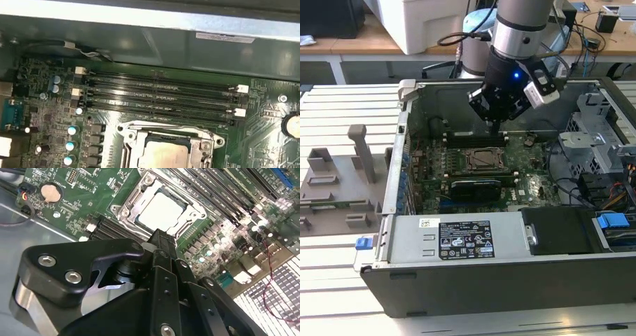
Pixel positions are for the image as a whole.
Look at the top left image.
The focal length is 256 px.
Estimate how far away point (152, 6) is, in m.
0.096
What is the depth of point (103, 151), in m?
0.248
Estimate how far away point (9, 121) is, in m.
0.249
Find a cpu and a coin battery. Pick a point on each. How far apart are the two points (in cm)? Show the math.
Cpu: at (164, 159), depth ≈ 23.5 cm
Coin battery: at (295, 125), depth ≈ 22.8 cm
Gap in the image plane ≈ 12.3 cm
Depth gap = 23.5 - 22.8 = 0.7 cm
Total distance = √(gap in the image plane² + depth gap²) = √(12.3² + 0.7²) = 12.3 cm
